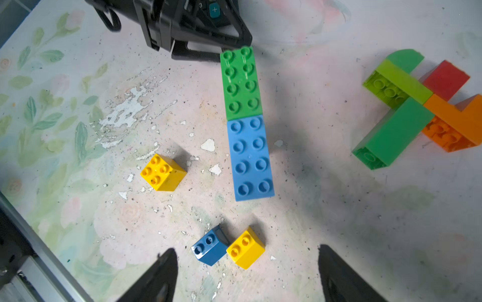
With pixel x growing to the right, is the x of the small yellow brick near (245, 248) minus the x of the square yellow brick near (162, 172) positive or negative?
positive
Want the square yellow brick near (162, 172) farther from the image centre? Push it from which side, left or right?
right
